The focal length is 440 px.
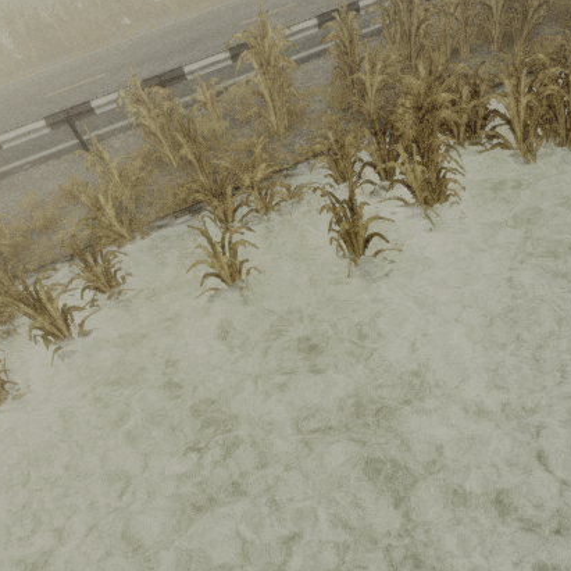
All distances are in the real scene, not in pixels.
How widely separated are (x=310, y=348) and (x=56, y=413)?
11.0 feet

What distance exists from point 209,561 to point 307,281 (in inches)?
132

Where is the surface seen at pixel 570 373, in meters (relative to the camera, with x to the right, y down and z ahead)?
(2.77, 0.82, 4.53)

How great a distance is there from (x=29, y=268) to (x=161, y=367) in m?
2.63

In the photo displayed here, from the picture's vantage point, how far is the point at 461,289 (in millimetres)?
5534

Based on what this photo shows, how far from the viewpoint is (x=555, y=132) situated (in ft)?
20.2

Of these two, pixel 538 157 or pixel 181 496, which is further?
pixel 538 157

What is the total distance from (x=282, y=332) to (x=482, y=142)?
4.18 metres

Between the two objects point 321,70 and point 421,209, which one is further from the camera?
point 321,70

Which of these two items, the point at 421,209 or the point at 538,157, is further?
the point at 538,157

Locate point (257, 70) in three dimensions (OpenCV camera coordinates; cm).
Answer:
(-43, -337, 655)

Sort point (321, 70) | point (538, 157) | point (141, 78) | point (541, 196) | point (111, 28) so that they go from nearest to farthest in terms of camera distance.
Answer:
point (541, 196), point (538, 157), point (321, 70), point (141, 78), point (111, 28)

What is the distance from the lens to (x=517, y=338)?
493cm

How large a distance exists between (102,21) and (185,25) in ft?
16.0

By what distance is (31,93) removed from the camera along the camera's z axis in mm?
12166

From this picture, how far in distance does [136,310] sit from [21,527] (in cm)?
283

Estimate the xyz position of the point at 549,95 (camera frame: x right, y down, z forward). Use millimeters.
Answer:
(3482, -2527, 5659)

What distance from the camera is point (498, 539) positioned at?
12.9ft

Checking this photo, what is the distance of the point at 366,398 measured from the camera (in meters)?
4.99

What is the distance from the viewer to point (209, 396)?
5466 mm

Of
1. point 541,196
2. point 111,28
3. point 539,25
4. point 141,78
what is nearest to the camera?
point 541,196

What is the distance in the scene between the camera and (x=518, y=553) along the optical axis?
3837mm

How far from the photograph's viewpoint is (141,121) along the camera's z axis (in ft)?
22.5
